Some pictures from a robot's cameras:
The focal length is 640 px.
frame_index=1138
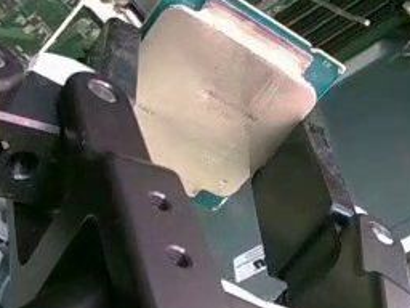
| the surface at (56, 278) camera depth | 93 mm |
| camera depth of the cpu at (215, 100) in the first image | 146 mm |
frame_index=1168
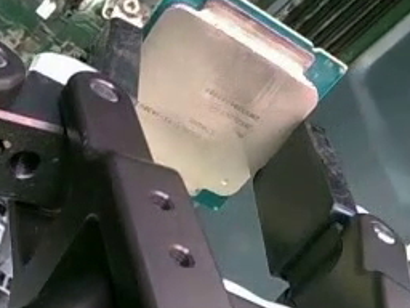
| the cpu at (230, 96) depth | 145 mm |
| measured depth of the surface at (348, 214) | 129 mm |
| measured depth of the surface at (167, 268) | 76 mm |
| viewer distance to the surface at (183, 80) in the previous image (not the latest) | 142 mm |
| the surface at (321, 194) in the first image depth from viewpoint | 134 mm |
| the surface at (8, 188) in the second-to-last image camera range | 103 mm |
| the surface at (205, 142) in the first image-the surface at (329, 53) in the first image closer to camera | the surface at (205, 142) in the first image |
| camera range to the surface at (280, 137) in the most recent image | 152 mm |
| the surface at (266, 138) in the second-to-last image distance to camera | 153 mm |
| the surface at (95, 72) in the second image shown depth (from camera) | 115 mm |
